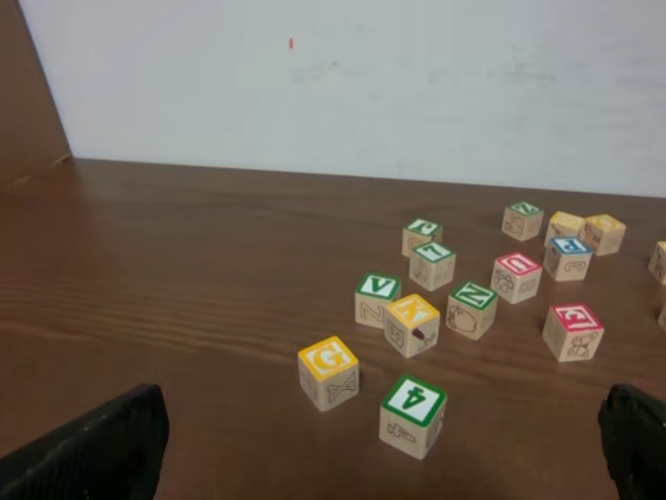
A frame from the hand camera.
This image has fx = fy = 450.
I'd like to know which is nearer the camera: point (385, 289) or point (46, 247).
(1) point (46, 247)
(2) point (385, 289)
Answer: 2
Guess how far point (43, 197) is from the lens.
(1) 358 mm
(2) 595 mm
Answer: 2
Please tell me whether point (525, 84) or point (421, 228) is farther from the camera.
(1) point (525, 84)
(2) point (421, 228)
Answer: 1
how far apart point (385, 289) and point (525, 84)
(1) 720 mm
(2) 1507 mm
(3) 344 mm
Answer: 3
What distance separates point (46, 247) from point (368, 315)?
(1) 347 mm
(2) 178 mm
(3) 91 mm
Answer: 1
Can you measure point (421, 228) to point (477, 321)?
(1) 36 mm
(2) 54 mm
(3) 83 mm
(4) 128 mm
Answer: 4
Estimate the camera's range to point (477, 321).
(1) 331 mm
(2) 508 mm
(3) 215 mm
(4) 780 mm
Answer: 1
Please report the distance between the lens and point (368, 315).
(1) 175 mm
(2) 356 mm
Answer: 2
